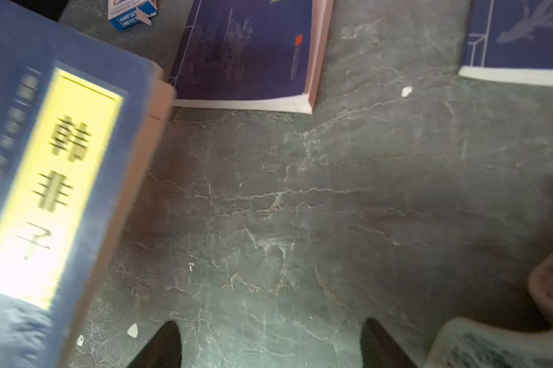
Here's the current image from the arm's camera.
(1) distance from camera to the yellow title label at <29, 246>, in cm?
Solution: 11.7 cm
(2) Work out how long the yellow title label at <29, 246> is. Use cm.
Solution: 8.9 cm
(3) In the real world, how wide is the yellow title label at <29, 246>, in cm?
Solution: 3.0 cm
